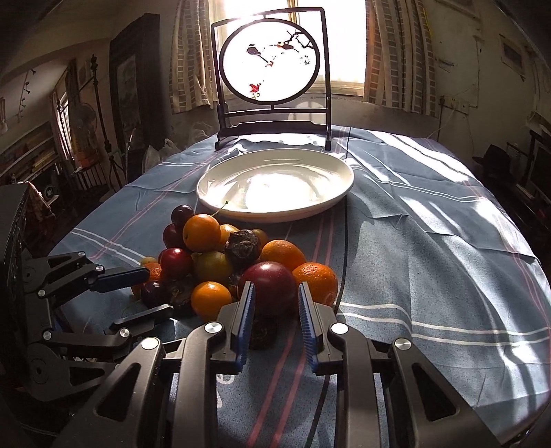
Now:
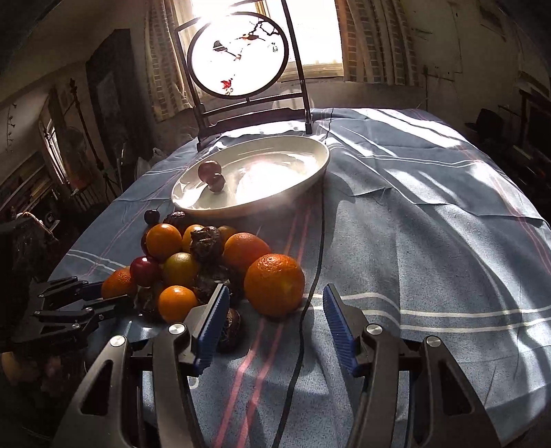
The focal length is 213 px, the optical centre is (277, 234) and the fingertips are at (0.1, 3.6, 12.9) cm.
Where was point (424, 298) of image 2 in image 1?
[430, 313]
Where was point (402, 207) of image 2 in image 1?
[416, 234]
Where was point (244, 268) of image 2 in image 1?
[285, 273]
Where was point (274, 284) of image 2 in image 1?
[317, 291]
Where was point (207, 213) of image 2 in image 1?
[237, 215]
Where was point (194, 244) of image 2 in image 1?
[231, 245]
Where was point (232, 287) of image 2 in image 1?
[267, 288]
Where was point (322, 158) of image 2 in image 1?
[347, 178]
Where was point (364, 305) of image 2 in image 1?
[385, 314]
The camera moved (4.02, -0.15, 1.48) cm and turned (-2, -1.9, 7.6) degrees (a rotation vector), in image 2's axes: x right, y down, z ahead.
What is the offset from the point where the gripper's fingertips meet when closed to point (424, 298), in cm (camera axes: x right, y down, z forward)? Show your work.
Match in image 1: (430, 313)
Lens distortion: too large to triangulate
Estimated depth ≈ 13.2 cm
Right of the camera ≈ 11.6 cm
Down from the camera ≈ 5.0 cm
From the fingertips = (right, down, depth) - fingertips = (11.6, 5.0, 13.2) - (0.1, 3.6, 12.9) = (11.5, 1.4, 0.3) cm
Would the fingertips close on that exact spot? no
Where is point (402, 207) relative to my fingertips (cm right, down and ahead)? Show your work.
Match in image 1: (416, 234)
Lens distortion: too large to triangulate
Estimated depth ≈ 20.2 cm
Right of the camera ≈ 13.6 cm
Down from the camera ≈ -2.9 cm
From the fingertips = (right, down, depth) - fingertips = (13.6, -2.9, 20.2) - (0.1, 3.6, 12.9) = (13.5, -6.5, 7.3) cm
Would the fingertips close on that exact spot? no
